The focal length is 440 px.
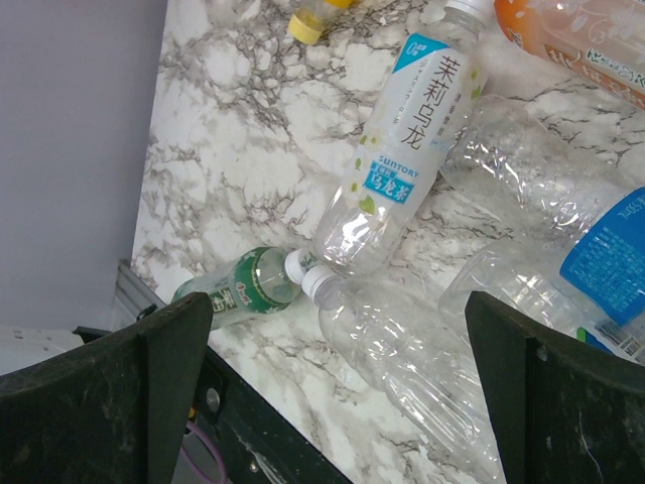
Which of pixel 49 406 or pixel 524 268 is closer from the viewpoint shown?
pixel 49 406

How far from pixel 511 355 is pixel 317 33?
38.3cm

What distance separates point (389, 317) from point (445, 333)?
4.9cm

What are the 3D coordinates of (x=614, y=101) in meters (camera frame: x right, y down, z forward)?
(0.172, -0.083, 0.243)

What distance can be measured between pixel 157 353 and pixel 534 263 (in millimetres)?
197

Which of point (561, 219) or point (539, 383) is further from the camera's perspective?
point (561, 219)

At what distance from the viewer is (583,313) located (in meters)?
0.210

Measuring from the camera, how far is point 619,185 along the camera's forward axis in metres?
0.239

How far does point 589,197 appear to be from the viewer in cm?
25.0

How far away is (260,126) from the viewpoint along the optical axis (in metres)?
0.504

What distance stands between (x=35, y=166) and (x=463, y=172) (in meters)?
0.654

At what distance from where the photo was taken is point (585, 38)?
20.5 centimetres

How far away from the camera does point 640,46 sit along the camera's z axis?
0.607ft

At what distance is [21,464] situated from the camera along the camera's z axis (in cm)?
6.7

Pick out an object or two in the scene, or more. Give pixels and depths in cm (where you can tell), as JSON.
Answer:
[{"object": "white-label tea bottle", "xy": [395, 161], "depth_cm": 29.1}, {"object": "blue-label bottle", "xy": [631, 251], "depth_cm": 18.3}, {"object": "label-less clear bottle", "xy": [429, 373]}]

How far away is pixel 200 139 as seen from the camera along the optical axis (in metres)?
0.607

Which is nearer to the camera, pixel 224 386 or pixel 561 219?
pixel 561 219

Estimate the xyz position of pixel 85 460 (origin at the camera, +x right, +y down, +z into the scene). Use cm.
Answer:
(-4.3, 4.0, 8.2)
